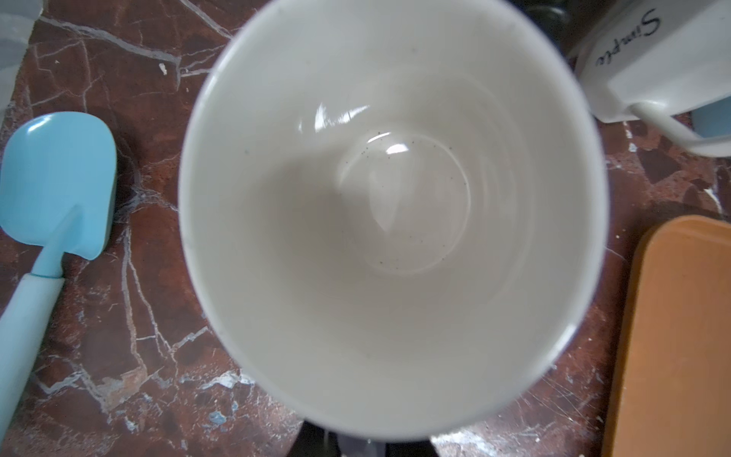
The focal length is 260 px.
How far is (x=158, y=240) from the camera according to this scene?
17.6cm

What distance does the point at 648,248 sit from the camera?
0.557 ft

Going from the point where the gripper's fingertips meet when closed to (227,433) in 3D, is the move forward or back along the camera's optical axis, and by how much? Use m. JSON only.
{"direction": "forward", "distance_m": 0.074}

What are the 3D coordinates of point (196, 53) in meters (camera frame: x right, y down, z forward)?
(-0.122, -0.119, 0.186)

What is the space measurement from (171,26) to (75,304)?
0.639 feet

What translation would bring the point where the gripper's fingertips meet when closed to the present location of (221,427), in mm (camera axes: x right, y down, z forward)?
(-93, 72, 74)

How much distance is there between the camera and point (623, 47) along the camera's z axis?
0.139m

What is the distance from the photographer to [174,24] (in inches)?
7.38

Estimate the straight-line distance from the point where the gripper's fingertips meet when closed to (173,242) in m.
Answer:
0.160

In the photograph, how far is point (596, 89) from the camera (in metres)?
0.163

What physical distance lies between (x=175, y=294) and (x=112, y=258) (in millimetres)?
50

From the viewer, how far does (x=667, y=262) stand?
17.6 cm

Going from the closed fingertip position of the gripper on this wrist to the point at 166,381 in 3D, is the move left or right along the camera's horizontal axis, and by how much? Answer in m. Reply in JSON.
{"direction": "left", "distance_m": 0.131}

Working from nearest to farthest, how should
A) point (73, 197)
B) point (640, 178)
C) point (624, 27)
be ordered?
point (624, 27), point (73, 197), point (640, 178)

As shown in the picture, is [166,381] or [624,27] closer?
[624,27]

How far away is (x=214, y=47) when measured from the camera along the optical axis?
18.7 centimetres

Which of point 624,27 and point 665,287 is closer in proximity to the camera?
point 624,27

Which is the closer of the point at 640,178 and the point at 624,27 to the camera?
the point at 624,27

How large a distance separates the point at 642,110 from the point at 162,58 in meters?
0.313

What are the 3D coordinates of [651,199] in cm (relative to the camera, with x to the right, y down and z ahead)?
(20.6, -1.9, 18.3)

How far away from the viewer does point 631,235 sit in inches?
7.11

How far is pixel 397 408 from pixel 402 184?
0.272 feet

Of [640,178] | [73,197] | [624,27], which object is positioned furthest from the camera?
[640,178]

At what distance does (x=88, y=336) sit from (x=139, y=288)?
0.144 feet

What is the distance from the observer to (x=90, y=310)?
17.2cm

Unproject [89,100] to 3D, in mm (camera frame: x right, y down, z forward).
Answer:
(-196, -85, 182)

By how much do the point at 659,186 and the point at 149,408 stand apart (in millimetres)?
380
